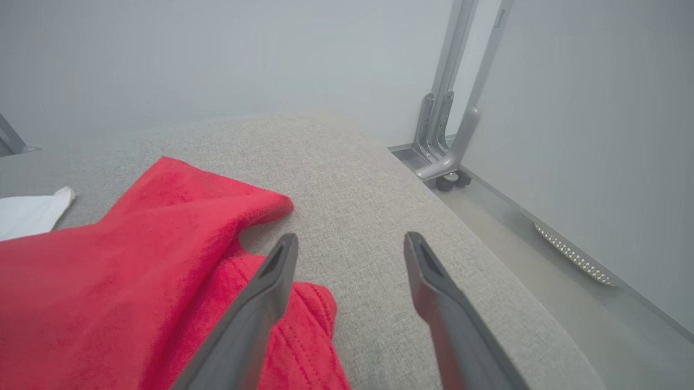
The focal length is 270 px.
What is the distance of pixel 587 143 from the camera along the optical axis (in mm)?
469

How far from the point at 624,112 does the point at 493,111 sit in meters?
0.251

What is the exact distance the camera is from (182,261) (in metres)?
0.137

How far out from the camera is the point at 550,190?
558mm

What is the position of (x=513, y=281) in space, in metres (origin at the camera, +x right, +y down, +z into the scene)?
(0.125, 0.049, 0.199)

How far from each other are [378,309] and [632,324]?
65.2 centimetres

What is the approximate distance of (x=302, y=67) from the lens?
59.7 centimetres

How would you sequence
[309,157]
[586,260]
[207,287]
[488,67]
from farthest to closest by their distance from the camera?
[488,67], [586,260], [309,157], [207,287]

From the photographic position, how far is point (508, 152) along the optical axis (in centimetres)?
62.2

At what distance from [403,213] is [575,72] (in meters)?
0.487

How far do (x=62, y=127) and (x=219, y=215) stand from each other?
0.618 metres

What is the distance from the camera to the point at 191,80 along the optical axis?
1.761 feet

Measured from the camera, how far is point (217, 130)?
31.7 centimetres

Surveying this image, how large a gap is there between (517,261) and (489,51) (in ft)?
1.579

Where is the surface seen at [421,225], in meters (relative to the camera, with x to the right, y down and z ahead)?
(0.063, 0.007, 0.226)

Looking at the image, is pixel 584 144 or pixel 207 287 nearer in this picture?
pixel 207 287

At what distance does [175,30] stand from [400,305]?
608 mm

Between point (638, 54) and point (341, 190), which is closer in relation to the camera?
point (341, 190)

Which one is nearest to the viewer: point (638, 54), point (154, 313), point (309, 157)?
point (154, 313)

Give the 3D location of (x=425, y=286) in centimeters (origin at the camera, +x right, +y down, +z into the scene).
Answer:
(2.3, 2.1, 8.0)

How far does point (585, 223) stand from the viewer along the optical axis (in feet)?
1.684

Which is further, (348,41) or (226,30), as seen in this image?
(348,41)

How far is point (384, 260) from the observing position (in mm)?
193
